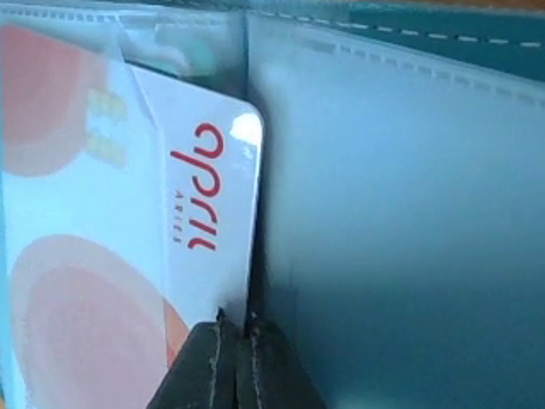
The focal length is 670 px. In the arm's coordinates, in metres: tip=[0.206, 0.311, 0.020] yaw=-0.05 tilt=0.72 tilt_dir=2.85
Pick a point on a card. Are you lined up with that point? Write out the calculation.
Card: pixel (128, 162)
Where the gripper would land if lowered straight down: (281, 324)
Error right in the image ≈ -0.018 m
Error up in the image ≈ 0.026 m
Image right, in the arm's axes = (cos(yaw), sin(yaw)) = (cos(-0.05), sin(-0.05)) = (0.999, -0.050)
Image up, in the arm's axes = (-sin(yaw), cos(yaw)) = (0.050, 0.999)
Move = error right · image right + error up · image up = -0.018 · (0.999, -0.050) + 0.026 · (0.050, 0.999) = (-0.017, 0.027) m
New position = tip + move = (0.206, 0.311) + (-0.017, 0.027) = (0.189, 0.338) m
Length of the move = √((-0.017)² + 0.027²) = 0.032 m
Lined up (within 0.02 m)? 0.032 ≥ 0.02, so no
